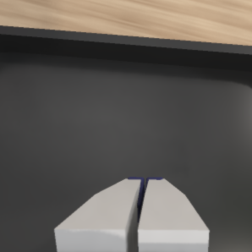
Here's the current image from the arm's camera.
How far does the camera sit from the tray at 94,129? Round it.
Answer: around 25 centimetres
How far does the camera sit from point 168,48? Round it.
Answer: around 23 centimetres
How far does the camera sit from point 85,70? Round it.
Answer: around 26 centimetres
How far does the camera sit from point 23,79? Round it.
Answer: around 27 centimetres
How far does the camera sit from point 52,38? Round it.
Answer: around 24 centimetres
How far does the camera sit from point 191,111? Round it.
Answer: around 25 centimetres
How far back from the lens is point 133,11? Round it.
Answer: around 27 centimetres
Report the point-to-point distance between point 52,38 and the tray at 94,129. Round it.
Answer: around 7 centimetres
